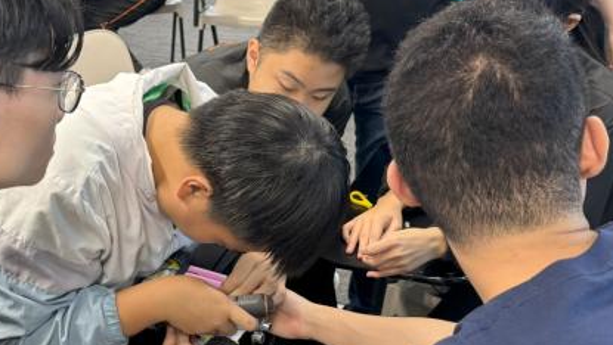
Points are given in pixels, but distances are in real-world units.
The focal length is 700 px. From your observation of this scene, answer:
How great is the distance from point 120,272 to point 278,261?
0.29 meters

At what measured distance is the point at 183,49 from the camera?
4.13 m

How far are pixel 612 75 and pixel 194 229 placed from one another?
868mm

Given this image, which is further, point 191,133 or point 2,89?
point 191,133

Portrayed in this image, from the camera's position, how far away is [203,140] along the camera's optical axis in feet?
3.66

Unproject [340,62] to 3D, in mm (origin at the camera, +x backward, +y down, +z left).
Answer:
(-1648, -256, -77)

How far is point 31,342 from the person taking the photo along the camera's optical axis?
110 centimetres

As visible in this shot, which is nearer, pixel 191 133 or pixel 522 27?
pixel 522 27

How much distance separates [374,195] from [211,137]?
0.80 meters

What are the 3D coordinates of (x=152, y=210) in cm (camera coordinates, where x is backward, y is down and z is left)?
(-121, 7, 27)

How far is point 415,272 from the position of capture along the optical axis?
1.43m

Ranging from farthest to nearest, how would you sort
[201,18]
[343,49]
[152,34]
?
[152,34]
[201,18]
[343,49]

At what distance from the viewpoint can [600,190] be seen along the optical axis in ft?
4.44

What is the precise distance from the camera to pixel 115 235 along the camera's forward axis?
1.18 meters

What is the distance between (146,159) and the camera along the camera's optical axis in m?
1.17

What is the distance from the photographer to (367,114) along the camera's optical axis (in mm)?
2124

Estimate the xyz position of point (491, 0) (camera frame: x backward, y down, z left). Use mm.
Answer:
(-906, -216, -231)

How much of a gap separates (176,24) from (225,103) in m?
3.40

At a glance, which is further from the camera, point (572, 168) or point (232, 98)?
point (232, 98)

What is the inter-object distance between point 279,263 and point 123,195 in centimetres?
29

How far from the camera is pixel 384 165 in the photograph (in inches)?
79.7

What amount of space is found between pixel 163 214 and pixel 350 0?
758mm

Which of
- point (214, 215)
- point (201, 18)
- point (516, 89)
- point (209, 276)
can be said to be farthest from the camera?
point (201, 18)
